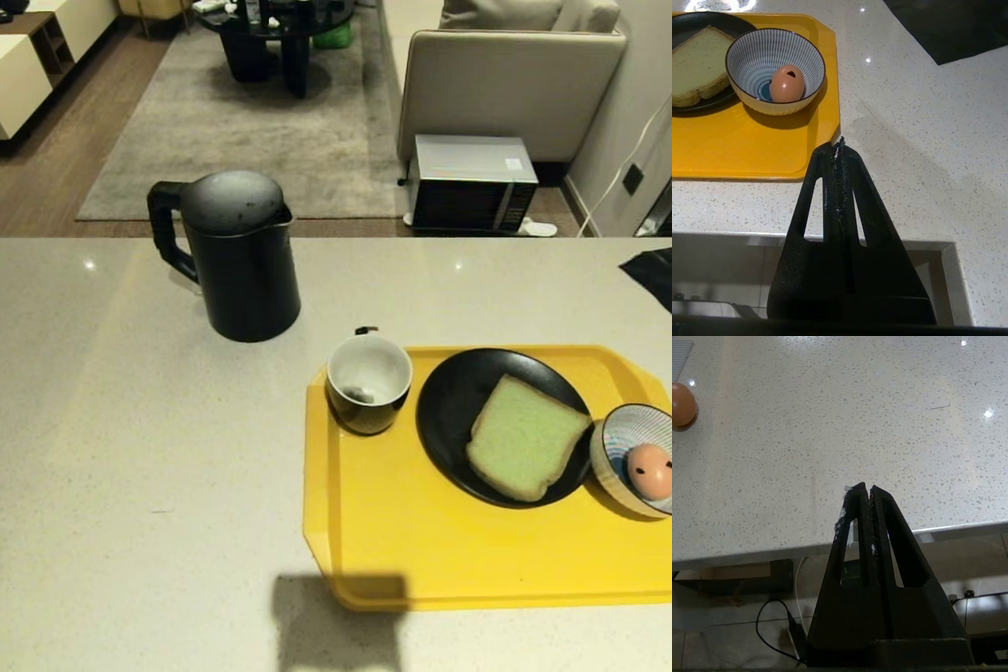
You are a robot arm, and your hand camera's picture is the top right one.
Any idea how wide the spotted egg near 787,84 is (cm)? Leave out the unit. 4.2
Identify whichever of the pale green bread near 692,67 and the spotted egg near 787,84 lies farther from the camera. pale green bread
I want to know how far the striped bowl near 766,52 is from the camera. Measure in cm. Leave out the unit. 37.7
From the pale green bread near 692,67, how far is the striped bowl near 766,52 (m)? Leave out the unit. 0.105
